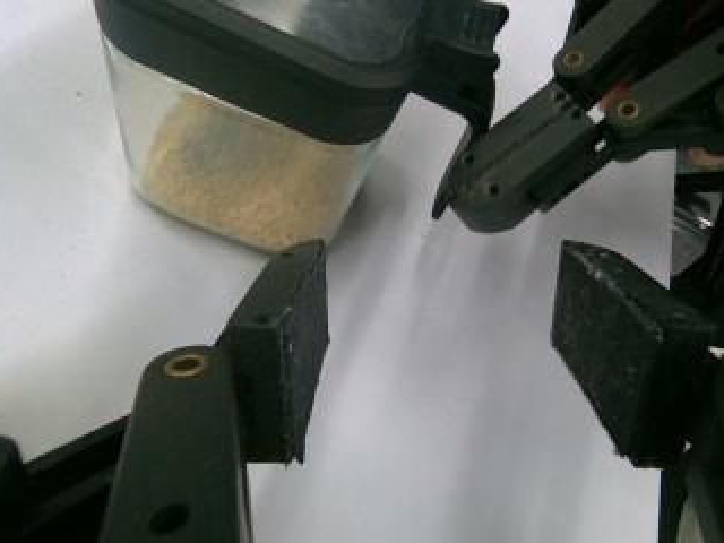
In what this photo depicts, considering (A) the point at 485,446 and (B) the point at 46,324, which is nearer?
(B) the point at 46,324

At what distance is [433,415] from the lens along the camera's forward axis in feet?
0.55

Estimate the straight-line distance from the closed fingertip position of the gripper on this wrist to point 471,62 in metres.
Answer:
0.06

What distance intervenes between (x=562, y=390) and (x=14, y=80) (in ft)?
0.74

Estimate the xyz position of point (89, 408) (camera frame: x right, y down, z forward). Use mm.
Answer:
(-75, 38, 141)

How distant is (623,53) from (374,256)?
104 millimetres

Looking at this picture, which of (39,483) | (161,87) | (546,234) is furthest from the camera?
(546,234)

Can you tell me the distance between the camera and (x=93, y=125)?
0.582ft

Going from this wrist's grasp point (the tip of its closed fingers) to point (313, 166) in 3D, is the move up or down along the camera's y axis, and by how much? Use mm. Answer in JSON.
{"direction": "up", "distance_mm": 29}

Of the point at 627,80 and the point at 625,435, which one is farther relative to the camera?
the point at 627,80

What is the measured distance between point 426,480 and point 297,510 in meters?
0.04

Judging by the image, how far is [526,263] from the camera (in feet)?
0.68

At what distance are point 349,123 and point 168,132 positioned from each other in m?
0.05

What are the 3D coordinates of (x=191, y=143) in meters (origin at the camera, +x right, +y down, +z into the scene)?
(-0.045, -0.034, 0.133)

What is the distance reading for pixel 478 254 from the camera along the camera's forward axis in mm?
202

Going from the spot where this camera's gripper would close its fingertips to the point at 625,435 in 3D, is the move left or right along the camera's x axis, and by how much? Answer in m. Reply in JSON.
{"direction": "right", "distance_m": 0.022}

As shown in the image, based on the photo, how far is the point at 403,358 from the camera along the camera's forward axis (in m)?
0.17

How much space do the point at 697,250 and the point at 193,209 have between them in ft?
5.00

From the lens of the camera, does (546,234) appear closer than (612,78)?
No

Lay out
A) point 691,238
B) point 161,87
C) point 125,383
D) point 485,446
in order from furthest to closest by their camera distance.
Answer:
point 691,238, point 485,446, point 125,383, point 161,87

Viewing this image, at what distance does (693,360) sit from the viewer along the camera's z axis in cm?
6.3

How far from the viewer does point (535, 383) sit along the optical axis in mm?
184

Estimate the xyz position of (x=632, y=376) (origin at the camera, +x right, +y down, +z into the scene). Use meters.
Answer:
(0.039, 0.015, 0.068)

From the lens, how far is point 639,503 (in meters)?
0.17

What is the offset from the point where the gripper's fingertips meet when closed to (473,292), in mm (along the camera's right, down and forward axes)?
(28, 7, 83)

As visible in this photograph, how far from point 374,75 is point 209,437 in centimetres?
8.2

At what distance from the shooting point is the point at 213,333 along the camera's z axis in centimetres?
15.9
